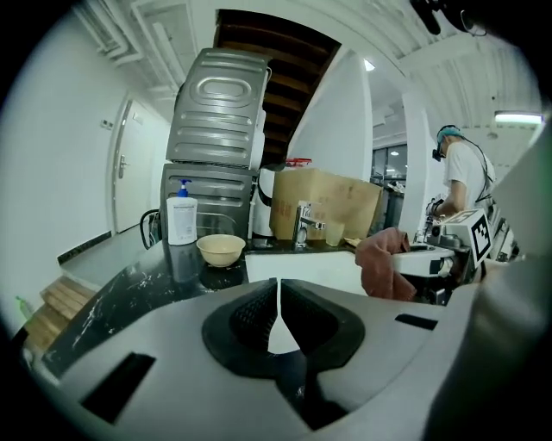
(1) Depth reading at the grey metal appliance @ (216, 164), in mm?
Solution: 631 millimetres.
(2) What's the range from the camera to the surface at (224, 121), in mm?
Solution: 582 millimetres.
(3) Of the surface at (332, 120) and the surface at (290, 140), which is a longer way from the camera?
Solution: The surface at (290, 140).
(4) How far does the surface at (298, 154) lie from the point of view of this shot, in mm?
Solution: 1954 millimetres.
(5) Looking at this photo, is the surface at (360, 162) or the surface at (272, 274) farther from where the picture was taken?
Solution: The surface at (360, 162).
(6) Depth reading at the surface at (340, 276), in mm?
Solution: 318 millimetres.
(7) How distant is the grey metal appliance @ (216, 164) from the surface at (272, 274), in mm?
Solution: 624 millimetres.
